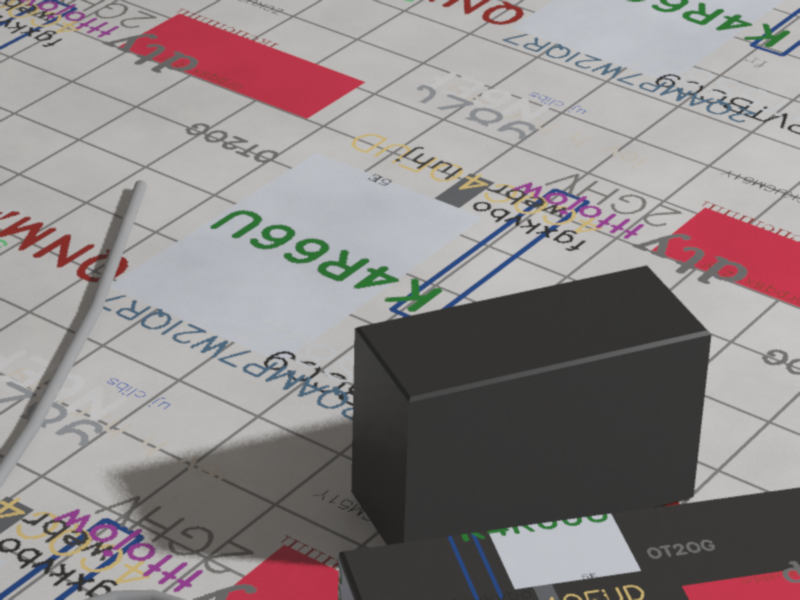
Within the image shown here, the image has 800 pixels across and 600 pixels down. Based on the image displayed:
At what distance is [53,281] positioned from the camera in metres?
0.902

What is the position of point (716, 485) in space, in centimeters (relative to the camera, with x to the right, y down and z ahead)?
(9.9, 5.8, 81.3)

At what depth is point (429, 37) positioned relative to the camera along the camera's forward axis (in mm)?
1065

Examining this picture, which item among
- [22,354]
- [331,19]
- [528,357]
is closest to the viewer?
[528,357]

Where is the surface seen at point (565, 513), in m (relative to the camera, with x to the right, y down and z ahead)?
(0.050, 0.065, 0.788)

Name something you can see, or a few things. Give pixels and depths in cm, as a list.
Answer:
- block [528,408]: 75.9 cm

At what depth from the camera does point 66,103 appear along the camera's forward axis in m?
1.010

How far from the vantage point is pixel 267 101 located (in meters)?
1.015

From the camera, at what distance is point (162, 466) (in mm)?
814

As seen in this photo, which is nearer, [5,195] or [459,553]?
[459,553]

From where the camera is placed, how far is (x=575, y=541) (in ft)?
1.673

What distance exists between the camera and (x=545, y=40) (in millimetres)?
1065

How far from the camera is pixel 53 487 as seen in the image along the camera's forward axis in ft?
2.636

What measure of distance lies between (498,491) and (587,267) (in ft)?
0.548

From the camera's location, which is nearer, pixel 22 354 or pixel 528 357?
pixel 528 357

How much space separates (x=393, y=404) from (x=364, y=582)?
0.255 meters

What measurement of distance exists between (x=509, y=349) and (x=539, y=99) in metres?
0.278

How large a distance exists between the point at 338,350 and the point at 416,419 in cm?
13.1
